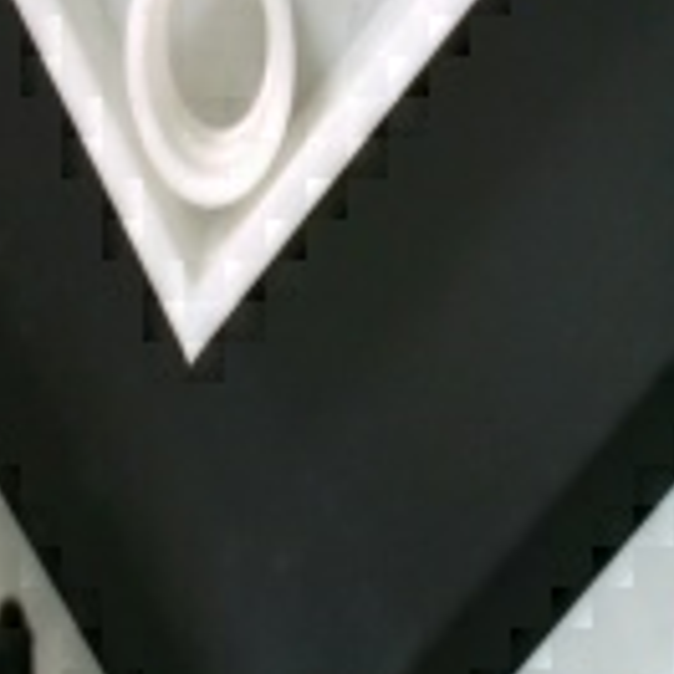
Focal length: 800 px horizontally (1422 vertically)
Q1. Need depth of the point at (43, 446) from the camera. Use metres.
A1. 0.196

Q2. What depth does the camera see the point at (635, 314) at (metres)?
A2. 0.199

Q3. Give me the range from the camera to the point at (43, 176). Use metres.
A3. 0.183

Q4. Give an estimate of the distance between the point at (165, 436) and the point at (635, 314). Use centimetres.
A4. 11.6

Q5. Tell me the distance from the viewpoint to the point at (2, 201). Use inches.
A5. 7.2

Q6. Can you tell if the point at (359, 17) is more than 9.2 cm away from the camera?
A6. Yes.

